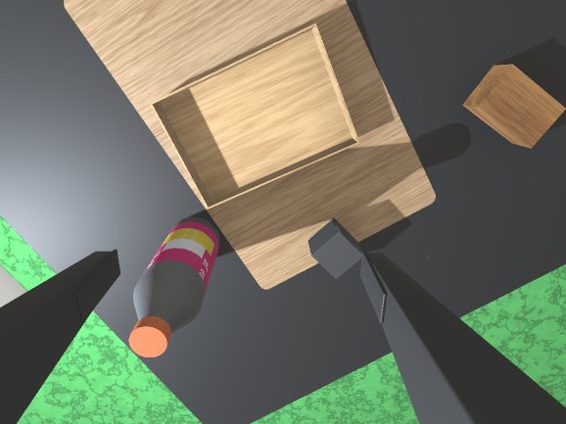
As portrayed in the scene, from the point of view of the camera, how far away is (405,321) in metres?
0.081

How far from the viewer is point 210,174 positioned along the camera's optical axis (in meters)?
0.439

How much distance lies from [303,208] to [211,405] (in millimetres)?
350

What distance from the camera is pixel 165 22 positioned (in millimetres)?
383

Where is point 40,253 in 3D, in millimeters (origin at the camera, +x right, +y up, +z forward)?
(-313, -53, 471)

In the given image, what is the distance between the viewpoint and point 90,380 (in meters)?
1.727

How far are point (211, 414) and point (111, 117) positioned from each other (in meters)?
0.460

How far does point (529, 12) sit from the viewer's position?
1.287 ft

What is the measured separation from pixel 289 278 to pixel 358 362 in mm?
178

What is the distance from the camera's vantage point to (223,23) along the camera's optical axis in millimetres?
385

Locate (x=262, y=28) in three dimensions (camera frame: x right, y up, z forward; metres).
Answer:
(-0.022, 0.196, 0.389)

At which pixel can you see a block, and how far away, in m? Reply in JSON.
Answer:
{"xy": [335, 249], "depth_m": 0.432}

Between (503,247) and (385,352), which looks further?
(385,352)

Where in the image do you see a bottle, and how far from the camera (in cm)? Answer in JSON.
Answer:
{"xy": [173, 285], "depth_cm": 32.6}

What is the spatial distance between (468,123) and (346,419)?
6.027 feet

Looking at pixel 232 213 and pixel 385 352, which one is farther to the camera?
pixel 385 352

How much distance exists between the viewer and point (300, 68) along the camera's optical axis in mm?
401

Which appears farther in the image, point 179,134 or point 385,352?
point 385,352

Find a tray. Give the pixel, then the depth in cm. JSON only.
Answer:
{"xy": [258, 117], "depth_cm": 41.8}

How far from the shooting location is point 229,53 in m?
0.396
